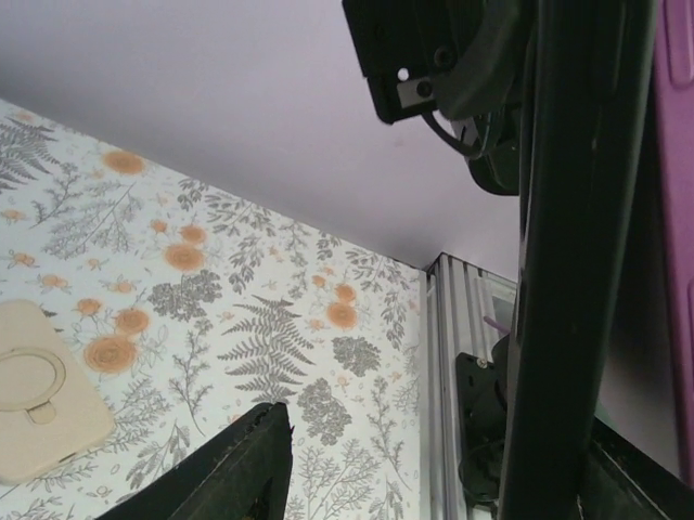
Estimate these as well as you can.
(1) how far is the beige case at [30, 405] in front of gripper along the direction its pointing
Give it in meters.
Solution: 0.196
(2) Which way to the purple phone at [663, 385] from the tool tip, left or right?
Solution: right
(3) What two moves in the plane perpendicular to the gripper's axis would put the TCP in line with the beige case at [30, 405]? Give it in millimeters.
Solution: left: 292 / down: 178
